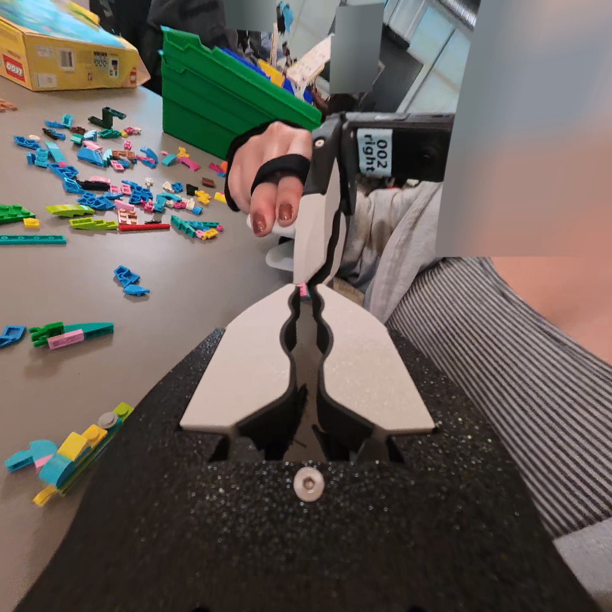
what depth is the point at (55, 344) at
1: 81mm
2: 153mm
2

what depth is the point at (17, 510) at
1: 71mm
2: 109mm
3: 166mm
2

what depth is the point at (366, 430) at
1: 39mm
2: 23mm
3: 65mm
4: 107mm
3

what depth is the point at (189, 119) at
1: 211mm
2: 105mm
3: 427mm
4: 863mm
3

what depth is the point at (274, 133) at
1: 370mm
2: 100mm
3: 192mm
3

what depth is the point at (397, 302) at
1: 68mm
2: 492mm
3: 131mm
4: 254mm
4

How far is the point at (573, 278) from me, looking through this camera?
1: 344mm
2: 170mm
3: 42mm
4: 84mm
2

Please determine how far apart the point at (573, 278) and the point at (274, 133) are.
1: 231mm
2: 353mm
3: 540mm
1

